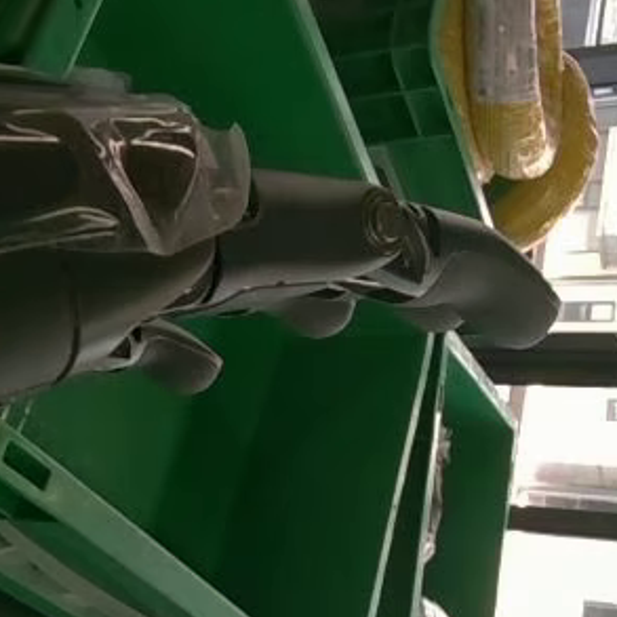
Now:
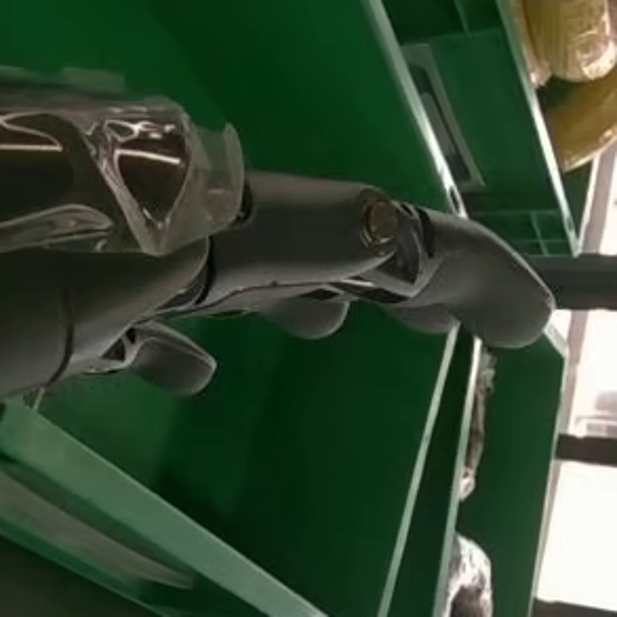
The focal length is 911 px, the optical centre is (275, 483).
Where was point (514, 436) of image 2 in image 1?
[469, 503]
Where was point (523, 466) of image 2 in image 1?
[478, 531]
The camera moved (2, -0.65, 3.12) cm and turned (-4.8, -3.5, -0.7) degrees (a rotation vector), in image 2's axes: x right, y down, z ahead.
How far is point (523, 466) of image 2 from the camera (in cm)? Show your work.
Same point in image 1: (478, 531)
Lens distortion: small
With the camera's turn undone = (478, 531) rotated by (4.8, 3.5, 0.7) degrees = (537, 458)
Shift in x = 537 − 523 = 14 px
Pixels from centre = 537 − 275 = 262 px
Depth = (focal length × move right − pixels from centre × move ahead) ÷ shift = (911 × 2 − 262 × 3.12) ÷ 14 = (1822 − 817.44) ÷ 14 = 1004.56 ÷ 14 = 71.8 cm
